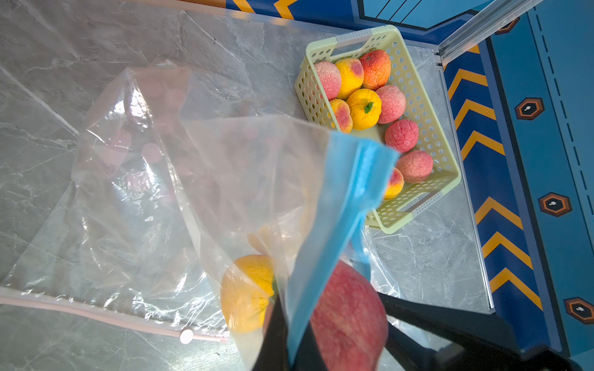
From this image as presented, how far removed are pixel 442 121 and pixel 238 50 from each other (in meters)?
0.496

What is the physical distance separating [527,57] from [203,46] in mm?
670

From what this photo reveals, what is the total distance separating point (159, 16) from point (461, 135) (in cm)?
74.0

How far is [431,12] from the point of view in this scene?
47.6cm

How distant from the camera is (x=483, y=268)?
1.622 ft

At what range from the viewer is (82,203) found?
0.264m

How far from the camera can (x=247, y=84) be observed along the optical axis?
1.178 feet

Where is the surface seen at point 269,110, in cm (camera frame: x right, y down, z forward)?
(-3.8, -11.8, 36.5)

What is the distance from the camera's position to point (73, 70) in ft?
0.921

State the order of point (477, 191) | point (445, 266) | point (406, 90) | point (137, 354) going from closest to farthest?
point (137, 354), point (406, 90), point (445, 266), point (477, 191)

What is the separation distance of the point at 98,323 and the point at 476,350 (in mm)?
370

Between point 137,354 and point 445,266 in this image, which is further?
point 445,266

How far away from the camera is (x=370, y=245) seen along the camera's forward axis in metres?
0.397

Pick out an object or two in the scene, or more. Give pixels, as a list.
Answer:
- clear zip-top bag [225,180]
- yellow-orange fruit [248,292]

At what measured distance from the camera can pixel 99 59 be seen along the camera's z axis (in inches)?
11.51

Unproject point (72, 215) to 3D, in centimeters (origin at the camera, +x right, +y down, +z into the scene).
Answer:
(-27.3, 3.9, 26.0)

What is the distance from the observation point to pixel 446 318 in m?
0.113

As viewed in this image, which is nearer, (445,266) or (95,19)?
(95,19)
